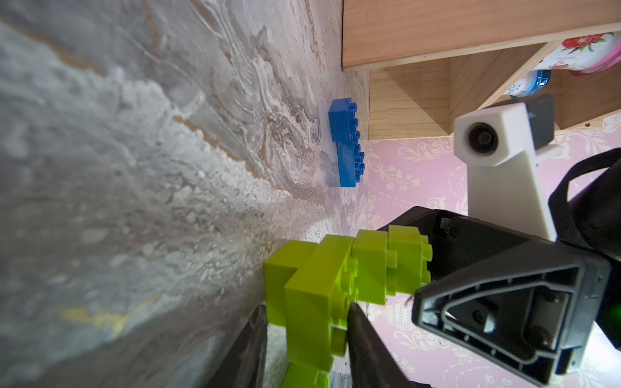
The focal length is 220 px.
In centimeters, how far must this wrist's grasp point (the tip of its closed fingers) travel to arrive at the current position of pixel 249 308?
2.7

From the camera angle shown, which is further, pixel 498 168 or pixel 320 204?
pixel 320 204

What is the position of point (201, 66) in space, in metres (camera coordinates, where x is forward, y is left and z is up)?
(0.071, 0.035, 0.038)

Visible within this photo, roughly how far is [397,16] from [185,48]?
270 mm

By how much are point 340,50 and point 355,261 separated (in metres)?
0.242

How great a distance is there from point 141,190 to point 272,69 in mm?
87

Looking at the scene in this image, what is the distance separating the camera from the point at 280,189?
0.126 m

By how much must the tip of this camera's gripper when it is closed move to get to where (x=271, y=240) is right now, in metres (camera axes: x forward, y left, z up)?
(0.022, 0.020, 0.025)

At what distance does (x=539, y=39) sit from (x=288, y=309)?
315mm

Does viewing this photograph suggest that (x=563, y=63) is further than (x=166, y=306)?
Yes

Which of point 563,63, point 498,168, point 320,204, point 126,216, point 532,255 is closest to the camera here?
point 126,216

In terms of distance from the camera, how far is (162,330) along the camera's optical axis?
0.061m

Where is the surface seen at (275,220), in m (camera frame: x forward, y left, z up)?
(0.120, 0.018, -0.016)

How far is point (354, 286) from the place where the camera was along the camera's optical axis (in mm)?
123

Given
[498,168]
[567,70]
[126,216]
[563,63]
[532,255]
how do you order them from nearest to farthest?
[126,216], [532,255], [498,168], [563,63], [567,70]

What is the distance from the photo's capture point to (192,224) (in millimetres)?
69

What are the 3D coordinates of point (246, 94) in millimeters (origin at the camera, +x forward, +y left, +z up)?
(94, 27, 39)

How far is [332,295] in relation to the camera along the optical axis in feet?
0.290

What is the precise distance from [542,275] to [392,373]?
9.6cm

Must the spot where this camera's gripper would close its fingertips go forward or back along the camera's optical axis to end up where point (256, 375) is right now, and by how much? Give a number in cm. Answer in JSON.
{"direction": "back", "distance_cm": 1.7}

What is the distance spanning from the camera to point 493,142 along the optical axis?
0.456 feet

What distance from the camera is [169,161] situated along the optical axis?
62 millimetres

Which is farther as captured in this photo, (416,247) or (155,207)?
(416,247)

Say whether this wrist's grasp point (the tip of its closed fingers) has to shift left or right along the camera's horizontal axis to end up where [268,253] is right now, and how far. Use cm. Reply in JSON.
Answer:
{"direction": "left", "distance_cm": 2.1}

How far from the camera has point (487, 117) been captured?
0.135 metres

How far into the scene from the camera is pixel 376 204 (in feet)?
2.381

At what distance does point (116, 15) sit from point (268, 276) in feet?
0.332
